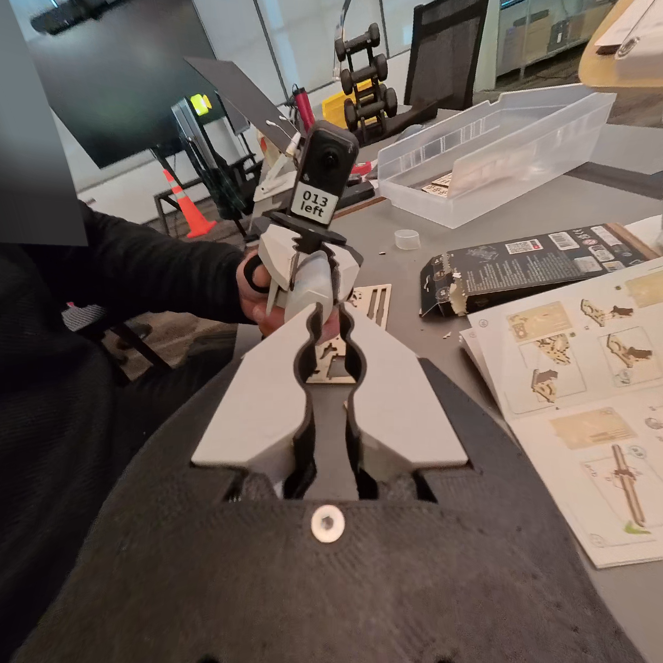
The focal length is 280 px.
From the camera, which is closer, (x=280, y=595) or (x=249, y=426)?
(x=280, y=595)

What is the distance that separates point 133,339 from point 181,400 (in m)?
0.568

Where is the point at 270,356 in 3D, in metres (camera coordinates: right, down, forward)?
(-0.021, 0.009, 0.094)

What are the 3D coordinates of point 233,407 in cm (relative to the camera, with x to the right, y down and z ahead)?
(-2.7, 2.1, 7.6)

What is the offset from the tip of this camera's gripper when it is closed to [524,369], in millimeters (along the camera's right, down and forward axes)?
(148, 44, 62)

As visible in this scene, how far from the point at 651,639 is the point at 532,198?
1.610ft

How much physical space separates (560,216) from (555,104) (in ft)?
0.826

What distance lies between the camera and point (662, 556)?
0.145 metres

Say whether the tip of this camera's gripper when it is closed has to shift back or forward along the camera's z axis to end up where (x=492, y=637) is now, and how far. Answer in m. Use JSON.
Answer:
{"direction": "back", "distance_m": 0.114}

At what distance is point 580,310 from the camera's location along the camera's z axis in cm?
21.2

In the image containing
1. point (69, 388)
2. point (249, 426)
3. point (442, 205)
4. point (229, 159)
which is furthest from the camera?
point (229, 159)

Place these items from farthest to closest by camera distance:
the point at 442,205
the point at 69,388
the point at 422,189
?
the point at 422,189 > the point at 442,205 > the point at 69,388

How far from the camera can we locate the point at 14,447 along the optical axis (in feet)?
0.609

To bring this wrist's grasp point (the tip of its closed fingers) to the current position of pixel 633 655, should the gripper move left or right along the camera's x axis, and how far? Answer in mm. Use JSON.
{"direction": "right", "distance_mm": 43}

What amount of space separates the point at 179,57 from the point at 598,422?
3901mm

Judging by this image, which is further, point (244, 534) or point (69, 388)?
point (69, 388)

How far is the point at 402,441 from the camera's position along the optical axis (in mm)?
68

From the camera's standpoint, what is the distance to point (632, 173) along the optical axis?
0.398 m

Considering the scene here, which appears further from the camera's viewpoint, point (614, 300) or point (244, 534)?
point (614, 300)

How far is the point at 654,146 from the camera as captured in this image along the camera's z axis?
0.430 m

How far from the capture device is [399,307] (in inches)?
13.76

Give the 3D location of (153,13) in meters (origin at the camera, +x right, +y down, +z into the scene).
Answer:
(-1.546, -2.757, 2.415)

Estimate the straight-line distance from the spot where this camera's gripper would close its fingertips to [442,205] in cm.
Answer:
35.1

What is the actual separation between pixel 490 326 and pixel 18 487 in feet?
1.141

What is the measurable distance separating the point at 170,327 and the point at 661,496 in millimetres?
2241

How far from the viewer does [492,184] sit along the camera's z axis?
16.16 inches

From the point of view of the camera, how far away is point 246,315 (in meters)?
0.315
